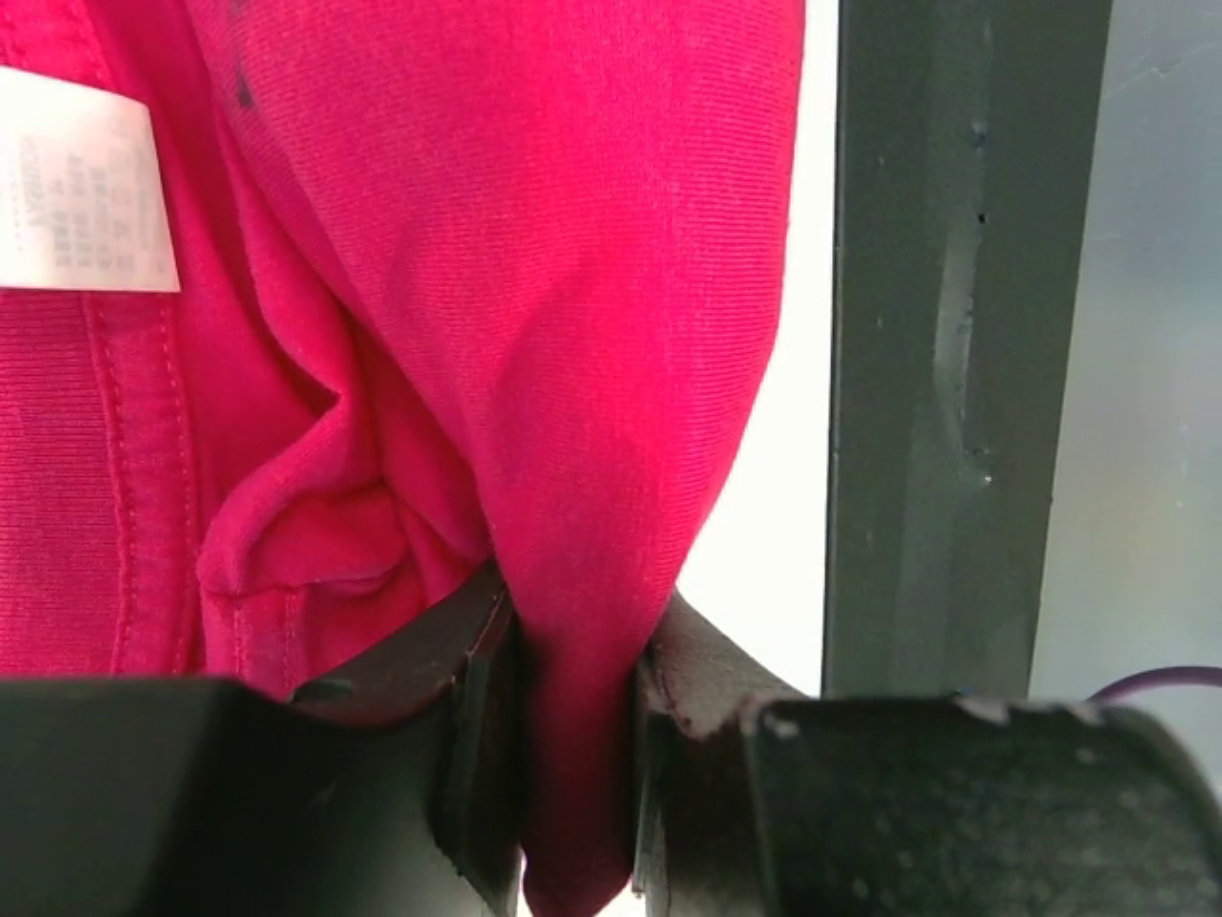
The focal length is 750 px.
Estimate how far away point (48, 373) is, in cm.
10.0
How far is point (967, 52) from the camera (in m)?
0.212
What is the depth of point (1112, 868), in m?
0.029
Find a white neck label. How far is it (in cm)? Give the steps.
Pixel: (83, 205)
Opposite edges: (89, 88), (89, 289)
Apparent size = 289 - 88 = 201 px
Physical size ≈ 2.6 cm
Depth = focal length * physical size / apparent size = 750 * 2.6 / 201 = 9.7 cm
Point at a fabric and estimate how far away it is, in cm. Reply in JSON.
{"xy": [468, 325], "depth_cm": 9.4}
